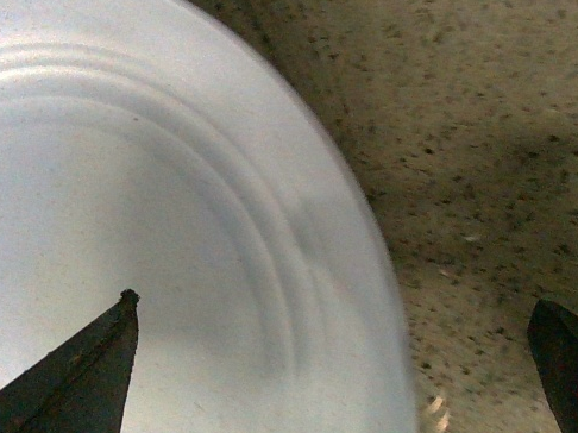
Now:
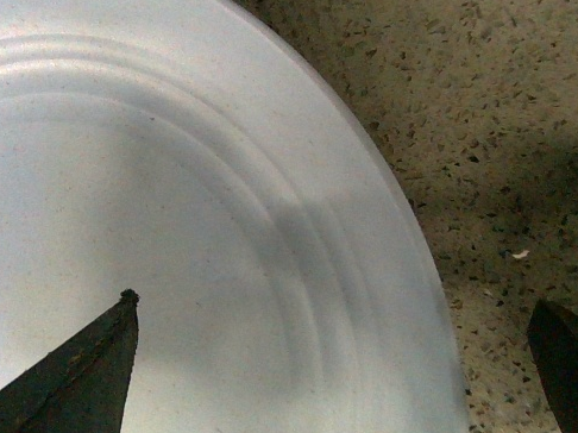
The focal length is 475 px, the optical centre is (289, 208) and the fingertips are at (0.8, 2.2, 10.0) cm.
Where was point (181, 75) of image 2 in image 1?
[161, 78]
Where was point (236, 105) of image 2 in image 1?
[211, 106]
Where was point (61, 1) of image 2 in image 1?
[51, 13]
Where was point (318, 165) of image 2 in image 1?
[285, 160]
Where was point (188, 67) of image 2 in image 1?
[167, 71]
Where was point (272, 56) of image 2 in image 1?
[242, 59]
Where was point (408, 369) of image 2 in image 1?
[367, 349]
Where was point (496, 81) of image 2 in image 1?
[447, 79]
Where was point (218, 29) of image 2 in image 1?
[194, 38]
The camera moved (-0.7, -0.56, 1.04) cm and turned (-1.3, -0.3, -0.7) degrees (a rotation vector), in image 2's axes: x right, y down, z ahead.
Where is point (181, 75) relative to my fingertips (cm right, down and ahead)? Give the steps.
Same point in image 1: (161, 78)
Lens distortion: small
Without the rotation = (161, 78) rotated by (1.3, 0.3, 0.7) degrees = (165, 65)
Parallax in x = 165 − 181 = -16 px
Pixels from centre = 165 − 289 = -124 px
Depth = (focal length × move right − pixels from centre × move ahead) ÷ parallax = (475 × (-0.7) − (-124) × 1.04) ÷ (-16) = (-332.5 − (-128.96)) ÷ (-16) = -203.54 ÷ (-16) = 12.7 cm
Right of the camera = (x − centre x) × depth ÷ focal length = (181 − 289) × 12.7 ÷ 475 = -2.9 cm
Down from the camera = (y − centre y) × depth ÷ focal length = (75 − 208) × 12.7 ÷ 475 = -3.6 cm
From the fingertips = (right, down, depth) − fingertips = (-2.9, -3.6, 12.7) − (0.8, 2.2, 10.0) = (-3.7, -5.8, 2.7) cm
Is that point where the fingertips would close? no
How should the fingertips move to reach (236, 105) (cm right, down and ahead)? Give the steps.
Same point in image 1: (211, 106)
Lens distortion: small
Without the rotation = (211, 106) rotated by (1.3, 0.3, 0.7) degrees = (214, 94)
Parallax in x = 214 − 236 = -22 px
Pixels from centre = 214 − 289 = -75 px
Depth = (focal length × move right − pixels from centre × move ahead) ÷ parallax = (475 × (-0.7) − (-75) × 1.04) ÷ (-22) = (-332.5 − (-78)) ÷ (-22) = -254.5 ÷ (-22) = 11.6 cm
Right of the camera = (x − centre x) × depth ÷ focal length = (236 − 289) × 11.6 ÷ 475 = -1.3 cm
Down from the camera = (y − centre y) × depth ÷ focal length = (105 − 208) × 11.6 ÷ 475 = -2.5 cm
From the fingertips = (right, down, depth) − fingertips = (-1.3, -2.5, 11.6) − (0.8, 2.2, 10.0) = (-2.1, -4.7, 1.6) cm
Is that point where the fingertips would close? no
